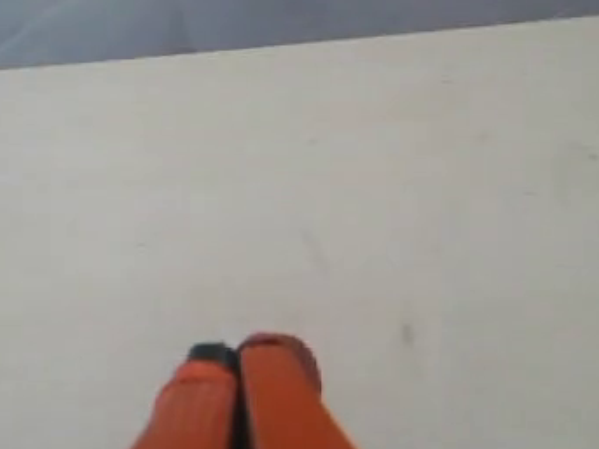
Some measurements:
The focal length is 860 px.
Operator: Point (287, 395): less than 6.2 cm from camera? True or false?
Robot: False
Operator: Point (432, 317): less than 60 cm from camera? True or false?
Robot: True
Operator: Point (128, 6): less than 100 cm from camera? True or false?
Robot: True
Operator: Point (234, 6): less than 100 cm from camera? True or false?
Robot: True
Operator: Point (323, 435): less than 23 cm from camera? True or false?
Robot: True
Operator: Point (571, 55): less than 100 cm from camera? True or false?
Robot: True
